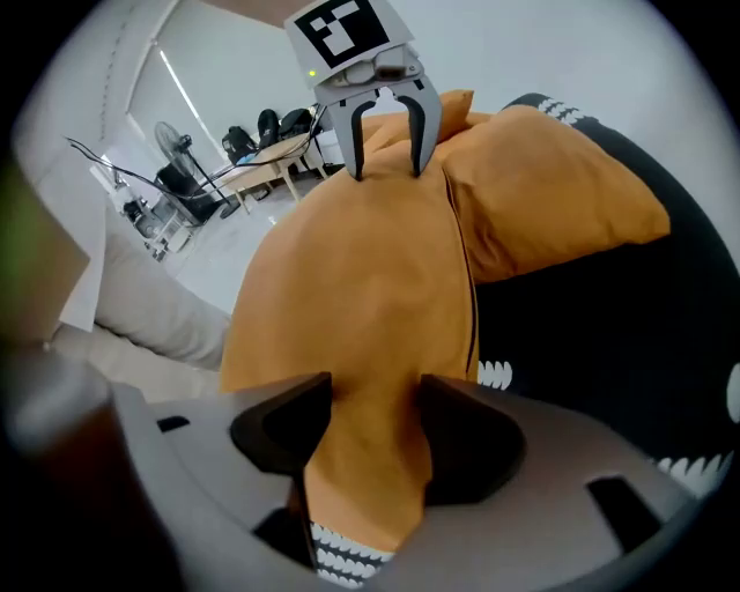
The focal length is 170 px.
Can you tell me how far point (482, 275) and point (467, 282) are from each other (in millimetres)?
111

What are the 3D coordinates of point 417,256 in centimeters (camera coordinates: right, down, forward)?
(3.6, -3.0, 14.2)

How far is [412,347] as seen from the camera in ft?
0.360

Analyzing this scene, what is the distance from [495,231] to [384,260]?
6.13 inches

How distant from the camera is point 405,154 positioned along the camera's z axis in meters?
0.222

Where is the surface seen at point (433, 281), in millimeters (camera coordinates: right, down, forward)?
(46, -9, 133)

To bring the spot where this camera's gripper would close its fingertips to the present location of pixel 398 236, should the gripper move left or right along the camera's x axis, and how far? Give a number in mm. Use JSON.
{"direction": "right", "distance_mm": 28}

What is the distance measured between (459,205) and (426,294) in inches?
6.33

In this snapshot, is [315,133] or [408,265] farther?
[315,133]

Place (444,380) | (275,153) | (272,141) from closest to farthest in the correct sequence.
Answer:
1. (444,380)
2. (275,153)
3. (272,141)

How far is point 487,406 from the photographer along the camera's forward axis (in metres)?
0.046

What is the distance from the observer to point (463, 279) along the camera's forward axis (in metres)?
0.140

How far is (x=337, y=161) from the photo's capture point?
1234mm

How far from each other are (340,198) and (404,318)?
15.7cm

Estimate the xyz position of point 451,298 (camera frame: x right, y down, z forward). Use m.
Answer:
(0.059, 0.005, 0.129)

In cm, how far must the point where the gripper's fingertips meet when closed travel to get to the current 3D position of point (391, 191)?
18.5

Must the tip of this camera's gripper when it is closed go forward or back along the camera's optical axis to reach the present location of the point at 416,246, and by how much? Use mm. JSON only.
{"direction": "forward", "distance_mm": 39}

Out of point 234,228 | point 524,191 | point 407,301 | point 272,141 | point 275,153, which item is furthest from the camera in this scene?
point 234,228

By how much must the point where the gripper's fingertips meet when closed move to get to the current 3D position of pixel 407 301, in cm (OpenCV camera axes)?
(3.0, -4.7, 1.6)

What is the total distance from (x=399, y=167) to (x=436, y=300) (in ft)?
0.630

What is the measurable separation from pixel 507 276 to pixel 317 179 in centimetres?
167.0

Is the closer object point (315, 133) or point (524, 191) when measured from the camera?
point (524, 191)

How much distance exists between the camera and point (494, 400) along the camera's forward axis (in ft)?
0.156

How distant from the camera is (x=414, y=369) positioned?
10.4cm

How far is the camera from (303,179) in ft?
4.724

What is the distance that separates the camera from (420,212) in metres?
0.164
